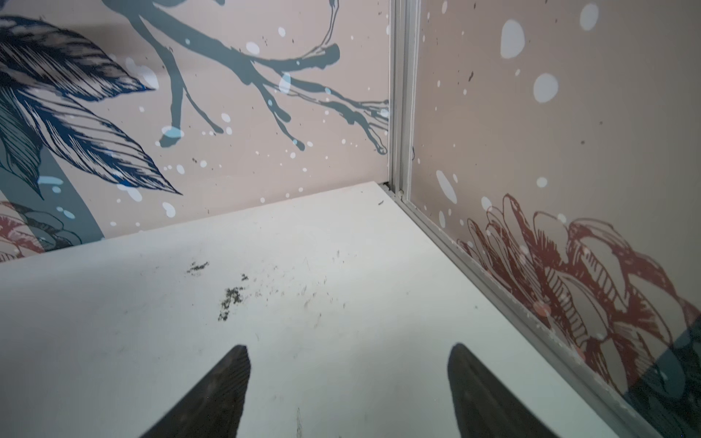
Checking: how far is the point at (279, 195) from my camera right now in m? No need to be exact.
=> 0.51
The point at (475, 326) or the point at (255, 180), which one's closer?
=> point at (475, 326)
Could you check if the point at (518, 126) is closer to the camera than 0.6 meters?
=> Yes.
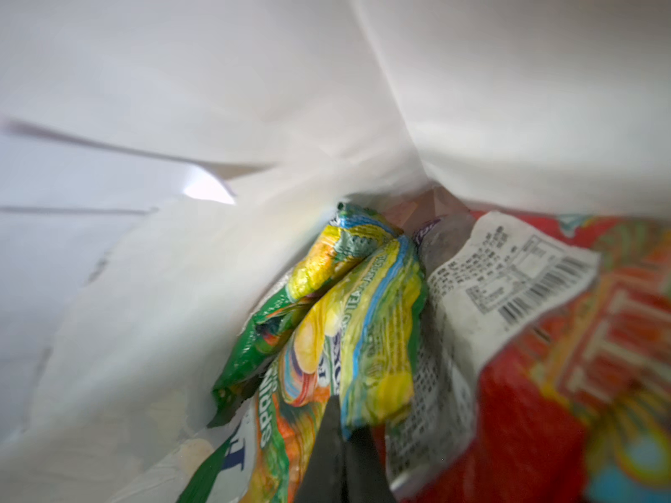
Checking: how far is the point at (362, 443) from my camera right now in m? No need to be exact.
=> 0.07
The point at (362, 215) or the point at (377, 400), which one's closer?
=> point at (377, 400)
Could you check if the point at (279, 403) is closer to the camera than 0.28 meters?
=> Yes.
